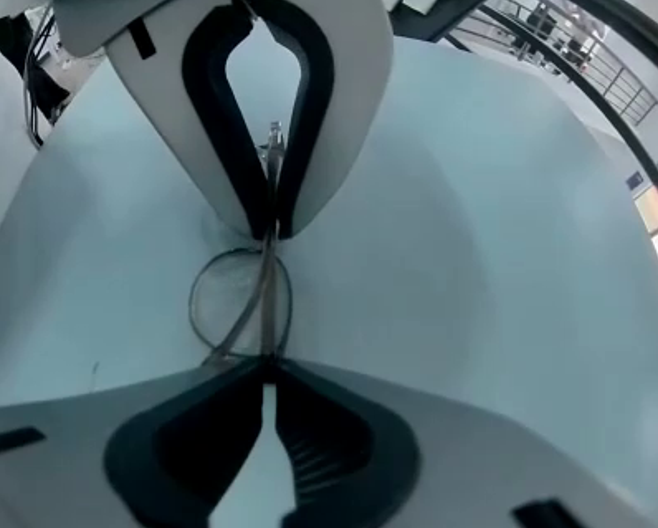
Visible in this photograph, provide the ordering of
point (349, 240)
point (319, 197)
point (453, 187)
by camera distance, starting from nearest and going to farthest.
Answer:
1. point (319, 197)
2. point (349, 240)
3. point (453, 187)

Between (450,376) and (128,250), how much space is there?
204 millimetres

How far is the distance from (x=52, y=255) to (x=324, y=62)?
205mm

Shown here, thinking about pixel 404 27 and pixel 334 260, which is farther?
pixel 404 27

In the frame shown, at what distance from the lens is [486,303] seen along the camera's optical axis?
0.154 m

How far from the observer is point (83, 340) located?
9.9 centimetres

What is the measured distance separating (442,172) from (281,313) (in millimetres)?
162

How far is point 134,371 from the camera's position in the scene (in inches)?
4.01

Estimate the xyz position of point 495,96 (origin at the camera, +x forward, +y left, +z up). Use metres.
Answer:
(0.267, -0.228, 0.209)

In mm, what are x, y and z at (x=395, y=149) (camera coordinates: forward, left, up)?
(189, -56, 90)

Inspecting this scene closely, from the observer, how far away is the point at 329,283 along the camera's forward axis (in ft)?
0.459

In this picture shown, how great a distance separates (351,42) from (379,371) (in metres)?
0.142

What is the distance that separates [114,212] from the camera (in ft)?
0.423

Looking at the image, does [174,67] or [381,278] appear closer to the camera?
[174,67]

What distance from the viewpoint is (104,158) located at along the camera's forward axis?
0.465 feet

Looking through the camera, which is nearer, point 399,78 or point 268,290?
point 268,290

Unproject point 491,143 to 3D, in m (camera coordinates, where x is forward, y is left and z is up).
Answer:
(0.220, -0.168, 0.115)

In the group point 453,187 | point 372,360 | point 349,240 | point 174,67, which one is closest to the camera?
point 174,67

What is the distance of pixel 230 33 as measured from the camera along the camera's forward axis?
0.060 metres

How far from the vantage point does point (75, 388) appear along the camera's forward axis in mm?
87

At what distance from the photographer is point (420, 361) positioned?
0.438 ft

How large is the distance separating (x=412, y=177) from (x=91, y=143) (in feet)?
0.911

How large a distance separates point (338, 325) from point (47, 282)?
19.2cm
